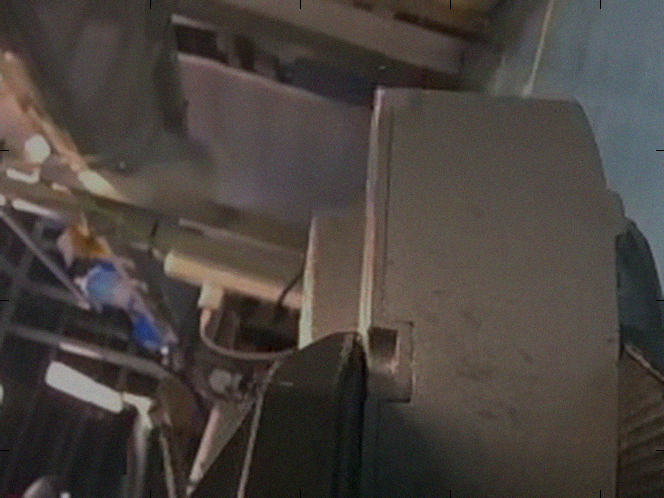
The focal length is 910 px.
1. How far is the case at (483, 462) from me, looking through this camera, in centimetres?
8.7
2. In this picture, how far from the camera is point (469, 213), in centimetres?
9.9
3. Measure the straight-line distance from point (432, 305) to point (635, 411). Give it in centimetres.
2.2
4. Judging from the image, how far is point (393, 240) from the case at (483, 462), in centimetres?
2.5
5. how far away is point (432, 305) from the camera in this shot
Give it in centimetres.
9.2
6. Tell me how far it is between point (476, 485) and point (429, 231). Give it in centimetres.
2.7
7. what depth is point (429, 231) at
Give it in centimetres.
9.8
